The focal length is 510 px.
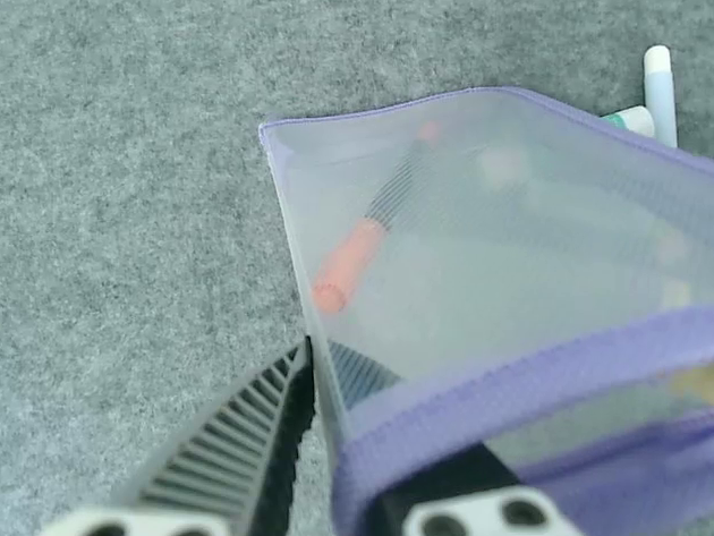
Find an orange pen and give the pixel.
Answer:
[348, 262]

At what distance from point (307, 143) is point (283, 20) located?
0.07 metres

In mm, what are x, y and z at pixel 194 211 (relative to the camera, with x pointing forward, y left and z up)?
(273, 87, 30)

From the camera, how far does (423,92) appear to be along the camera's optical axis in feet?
0.88

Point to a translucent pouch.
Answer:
(504, 258)

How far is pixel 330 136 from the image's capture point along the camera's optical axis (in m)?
0.26

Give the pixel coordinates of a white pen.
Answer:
(660,87)

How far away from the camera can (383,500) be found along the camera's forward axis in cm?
8.1

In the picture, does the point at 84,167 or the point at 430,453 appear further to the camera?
the point at 84,167

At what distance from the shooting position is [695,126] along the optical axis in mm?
257

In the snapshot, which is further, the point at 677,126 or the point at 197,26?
the point at 197,26

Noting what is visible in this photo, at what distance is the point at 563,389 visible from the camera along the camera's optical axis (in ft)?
0.28

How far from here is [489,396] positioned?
3.47 inches

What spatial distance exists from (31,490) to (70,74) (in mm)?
226

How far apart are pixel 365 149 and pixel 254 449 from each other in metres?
0.19

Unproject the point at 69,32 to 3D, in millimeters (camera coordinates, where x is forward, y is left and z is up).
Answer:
(289, 162, 133)

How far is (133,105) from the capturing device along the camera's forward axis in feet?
0.92

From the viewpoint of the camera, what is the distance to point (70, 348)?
0.896 ft

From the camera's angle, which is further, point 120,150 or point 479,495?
point 120,150

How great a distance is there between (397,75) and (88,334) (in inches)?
8.42
